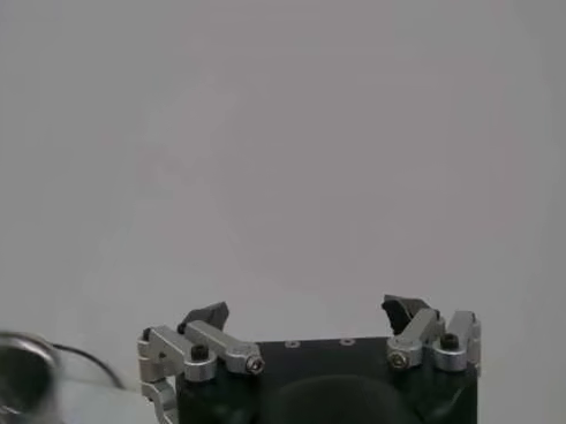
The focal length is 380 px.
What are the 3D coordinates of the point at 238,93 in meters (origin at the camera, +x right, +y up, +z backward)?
(-0.059, 0.154, -0.499)

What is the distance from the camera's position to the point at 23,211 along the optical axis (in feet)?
2.14

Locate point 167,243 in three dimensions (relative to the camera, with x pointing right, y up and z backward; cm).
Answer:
(-17.4, -4.8, -57.3)

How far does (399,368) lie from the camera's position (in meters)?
0.14

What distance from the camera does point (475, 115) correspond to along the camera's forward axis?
419mm

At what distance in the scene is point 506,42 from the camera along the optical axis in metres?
0.40

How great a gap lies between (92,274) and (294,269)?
34.9 cm

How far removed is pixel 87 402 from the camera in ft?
1.95

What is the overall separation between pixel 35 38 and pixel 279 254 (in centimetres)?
50.4

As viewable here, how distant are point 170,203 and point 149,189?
0.04 metres

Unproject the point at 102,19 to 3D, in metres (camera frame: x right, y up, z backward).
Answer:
(-0.260, 0.276, -0.548)

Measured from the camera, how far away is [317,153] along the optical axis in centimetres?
48.1

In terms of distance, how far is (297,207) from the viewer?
19.72 inches

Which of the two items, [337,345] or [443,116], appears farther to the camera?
[443,116]

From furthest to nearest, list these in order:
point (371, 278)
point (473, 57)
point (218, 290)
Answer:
point (218, 290), point (371, 278), point (473, 57)

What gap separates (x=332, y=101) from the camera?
0.46m

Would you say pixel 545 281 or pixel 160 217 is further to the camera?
pixel 160 217

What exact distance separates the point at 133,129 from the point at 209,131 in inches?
4.90

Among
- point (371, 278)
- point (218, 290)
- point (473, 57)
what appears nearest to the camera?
point (473, 57)

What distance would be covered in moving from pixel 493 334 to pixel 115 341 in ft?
1.88

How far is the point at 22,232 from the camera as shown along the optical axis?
65.9 centimetres

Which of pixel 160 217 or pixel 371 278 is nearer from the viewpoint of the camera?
pixel 371 278

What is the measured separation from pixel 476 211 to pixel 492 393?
0.767 feet
